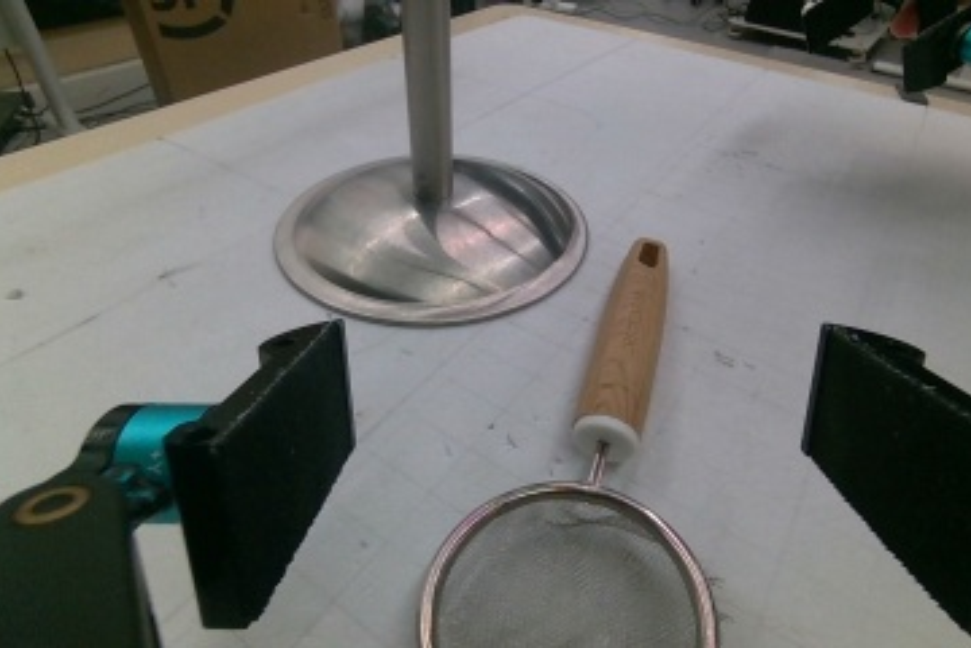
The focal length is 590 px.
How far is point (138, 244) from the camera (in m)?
0.263
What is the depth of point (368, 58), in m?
0.544
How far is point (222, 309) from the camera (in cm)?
23.1
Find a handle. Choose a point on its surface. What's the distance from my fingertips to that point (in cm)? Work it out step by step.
Where the fingertips would meet: pixel (573, 357), depth ≈ 11.2 cm
Handle: pixel (629, 336), depth ≈ 20.4 cm
Ahead = object depth − fingertip depth = 20.4 − 11.2 = 9.2 cm
Right of the fingertips ≈ 2.8 cm
Down from the fingertips ≈ -0.2 cm
Straight-line distance = √(ahead² + right² + down²) = √(9.2² + 2.8² + (-0.2)²) = 9.6 cm
